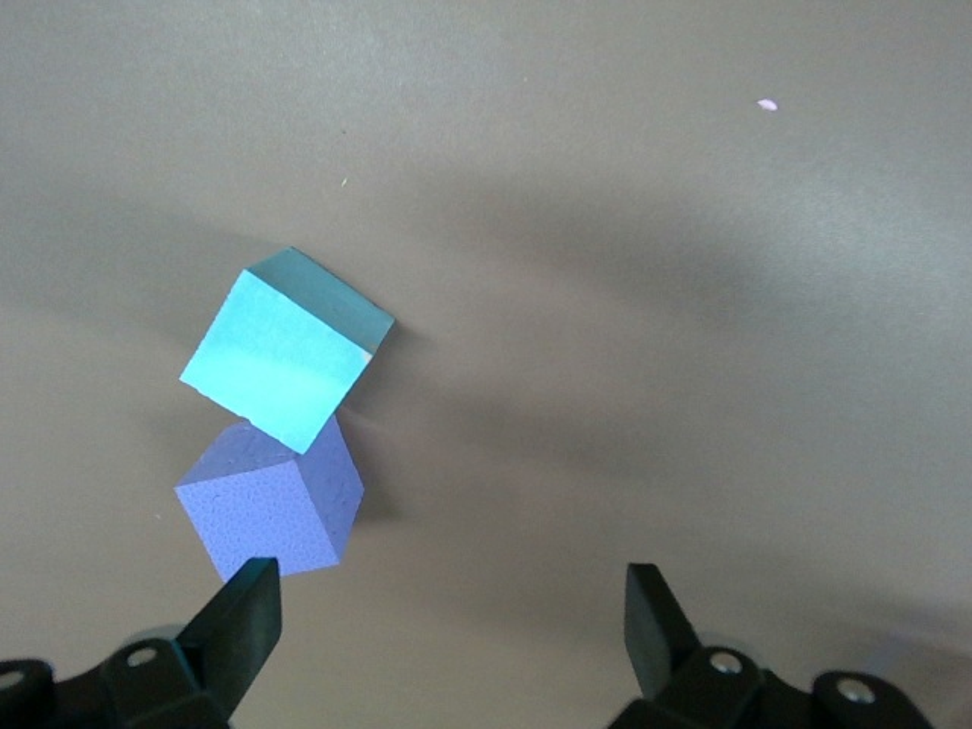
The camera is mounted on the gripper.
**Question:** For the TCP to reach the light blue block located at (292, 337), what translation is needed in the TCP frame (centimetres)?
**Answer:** 7.2cm left / 6.9cm up / 8.5cm forward.

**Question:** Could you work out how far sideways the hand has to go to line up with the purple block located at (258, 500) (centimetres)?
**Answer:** 9.5cm left.

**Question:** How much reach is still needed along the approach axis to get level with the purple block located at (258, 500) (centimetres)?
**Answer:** Around 10.3cm.

